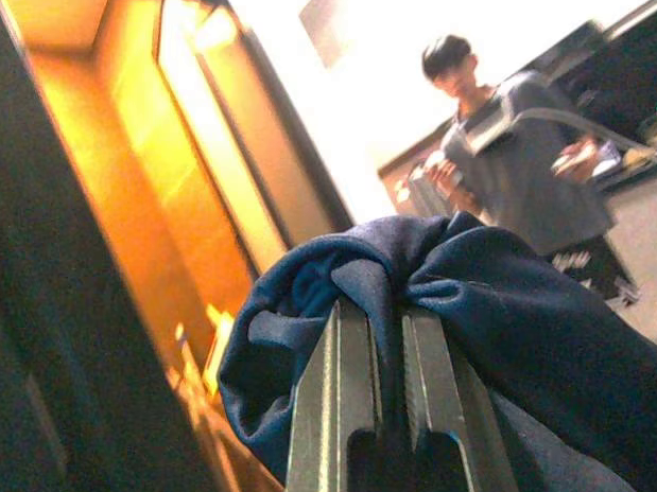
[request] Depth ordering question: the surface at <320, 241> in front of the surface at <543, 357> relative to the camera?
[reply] no
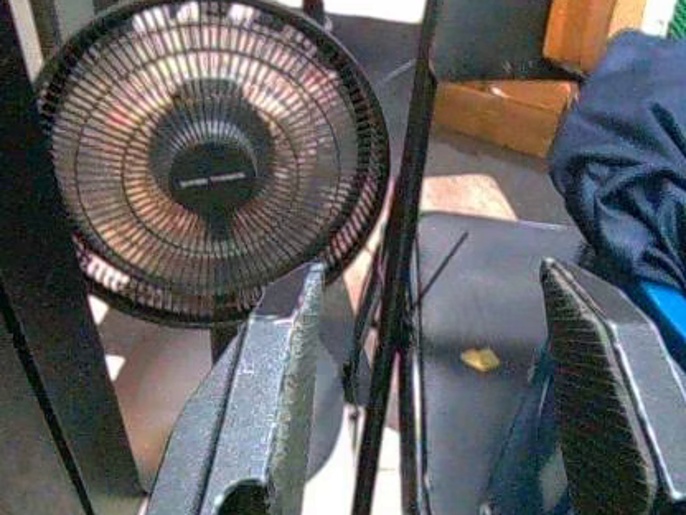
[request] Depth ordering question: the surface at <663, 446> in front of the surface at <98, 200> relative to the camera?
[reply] yes
